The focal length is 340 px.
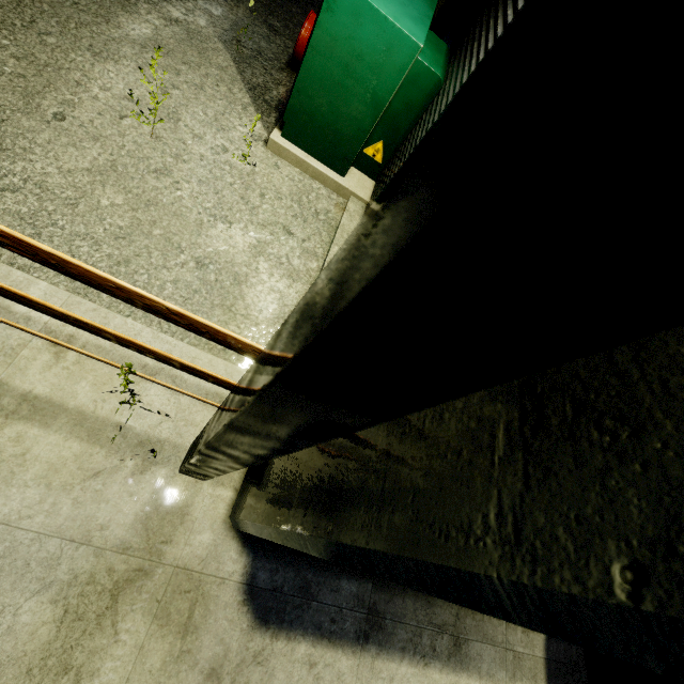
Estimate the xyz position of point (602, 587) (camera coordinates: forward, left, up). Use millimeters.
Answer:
(383, -291, -274)

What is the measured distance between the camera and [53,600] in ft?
5.51

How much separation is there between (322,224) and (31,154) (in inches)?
94.7

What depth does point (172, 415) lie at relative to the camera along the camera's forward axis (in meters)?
2.22

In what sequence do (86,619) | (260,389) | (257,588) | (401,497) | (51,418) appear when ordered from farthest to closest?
(257,588), (51,418), (86,619), (401,497), (260,389)

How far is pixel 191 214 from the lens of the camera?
3.01 metres

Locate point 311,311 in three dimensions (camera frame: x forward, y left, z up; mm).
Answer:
(441, 39, 39)

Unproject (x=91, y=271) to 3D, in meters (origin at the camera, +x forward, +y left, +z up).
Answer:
(1.26, 0.92, 0.26)

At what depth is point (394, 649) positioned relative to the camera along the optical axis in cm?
230

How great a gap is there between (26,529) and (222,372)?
1.27 m

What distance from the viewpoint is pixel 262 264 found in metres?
3.15

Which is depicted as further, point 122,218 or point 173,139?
point 173,139

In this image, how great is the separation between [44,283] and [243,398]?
229 centimetres

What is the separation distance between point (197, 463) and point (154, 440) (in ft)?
2.79

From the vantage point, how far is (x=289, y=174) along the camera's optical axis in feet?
12.3

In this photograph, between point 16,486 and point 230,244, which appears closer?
point 16,486

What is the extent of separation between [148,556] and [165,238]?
2262mm

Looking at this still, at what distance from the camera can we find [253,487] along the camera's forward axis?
1.93 m

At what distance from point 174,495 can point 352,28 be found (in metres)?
3.72

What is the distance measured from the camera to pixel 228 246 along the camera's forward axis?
3057 mm

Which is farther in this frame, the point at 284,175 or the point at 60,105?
the point at 284,175

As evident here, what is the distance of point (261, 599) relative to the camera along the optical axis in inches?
81.4

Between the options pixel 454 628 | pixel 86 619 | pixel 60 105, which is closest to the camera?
pixel 86 619
